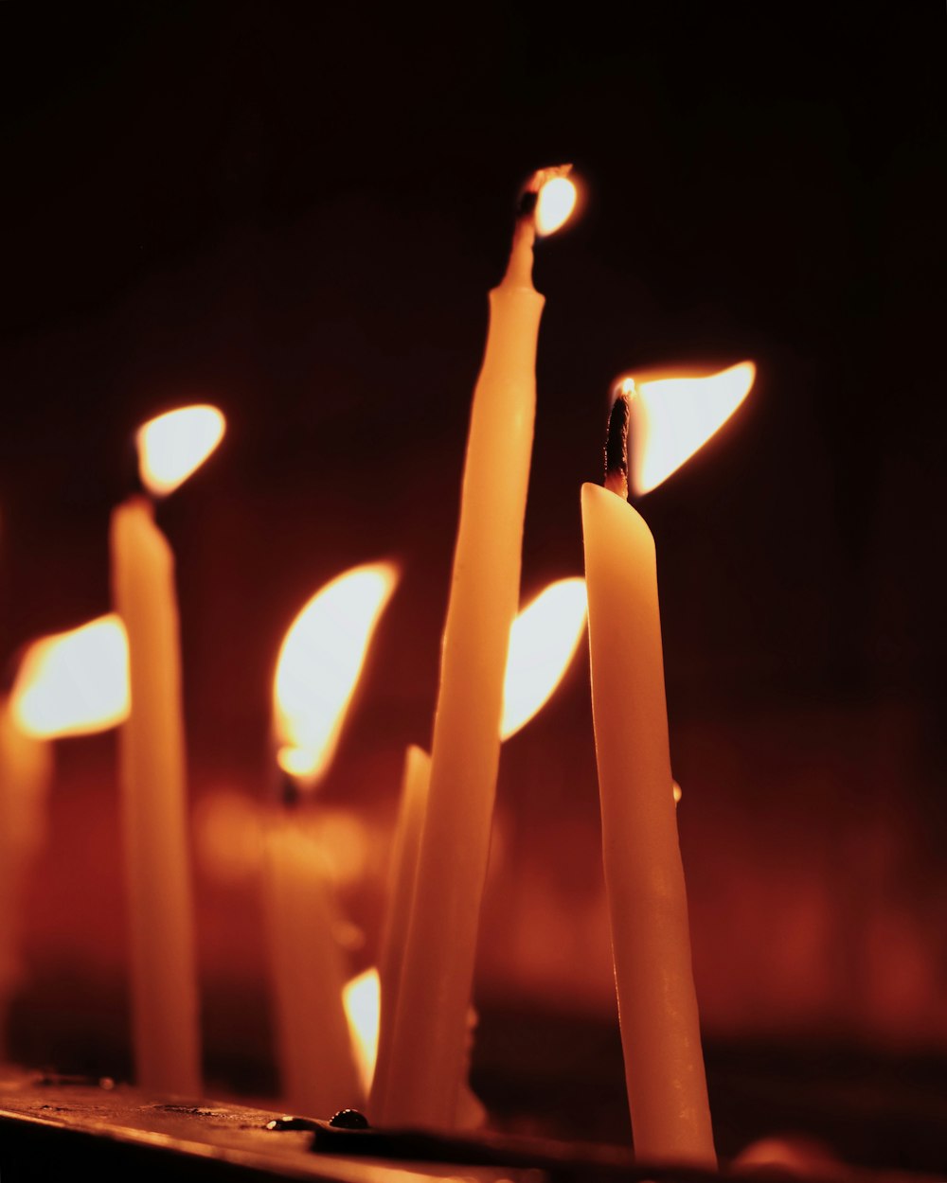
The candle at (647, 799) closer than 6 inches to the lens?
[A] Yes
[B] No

[B]

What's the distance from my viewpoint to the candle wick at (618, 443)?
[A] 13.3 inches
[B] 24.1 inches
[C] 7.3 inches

[A]

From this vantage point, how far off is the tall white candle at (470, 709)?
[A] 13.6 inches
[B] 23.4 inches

[A]

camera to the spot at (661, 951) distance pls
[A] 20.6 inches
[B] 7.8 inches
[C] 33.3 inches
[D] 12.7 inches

[D]

